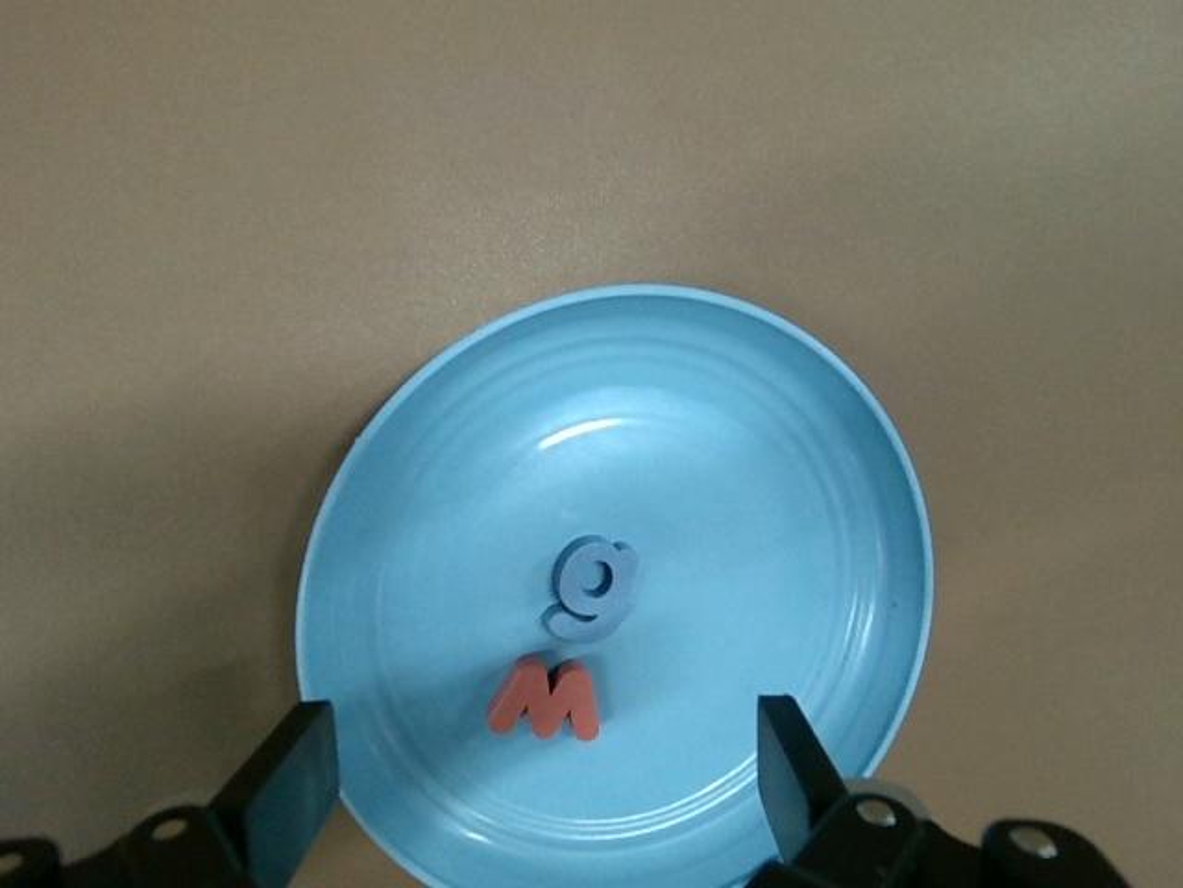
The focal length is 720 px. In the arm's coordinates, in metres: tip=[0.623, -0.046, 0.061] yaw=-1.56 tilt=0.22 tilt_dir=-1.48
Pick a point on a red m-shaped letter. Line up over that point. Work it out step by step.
Red m-shaped letter: at (564, 694)
Going straight down, the gripper lands at: (514, 618)
Error right in the picture ≈ 0.015 m
Error up in the picture ≈ -0.024 m
Picture right, in the arm's axes = (cos(yaw), sin(yaw)) = (cos(-1.56), sin(-1.56)) = (0.011, -1.000)
Picture up, in the arm's axes = (-sin(yaw), cos(yaw)) = (1.000, 0.011)
Move = error right * picture right + error up * picture up = 0.015 * (0.011, -1.000) + (-0.024) * (1.000, 0.011) = (-0.024, -0.015) m
New position = tip + move = (0.623, -0.046) + (-0.024, -0.015) = (0.599, -0.061) m
Length of the move = sqrt((-0.024)^2 + (-0.015)^2) = 0.028 m
Lined up already (within 0.02 m)? 0.028 >= 0.02, so no
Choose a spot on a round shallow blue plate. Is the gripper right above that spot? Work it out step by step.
Round shallow blue plate: at (675, 424)
Going straight down, the gripper lands at: (514, 618)
Error right in the picture ≈ 0.054 m
Error up in the picture ≈ 0.059 m
Picture right, in the arm's axes = (cos(yaw), sin(yaw)) = (cos(-1.56), sin(-1.56)) = (0.011, -1.000)
Picture up, in the arm's axes = (-sin(yaw), cos(yaw)) = (1.000, 0.011)
Move = error right * picture right + error up * picture up = 0.054 * (0.011, -1.000) + 0.059 * (1.000, 0.011) = (0.060, -0.053) m
New position = tip + move = (0.623, -0.046) + (0.060, -0.053) = (0.683, -0.099) m
Length of the move = sqrt(0.060^2 + (-0.053)^2) = 0.080 m
Lined up (within 0.02 m)? 0.080 >= 0.02, so no
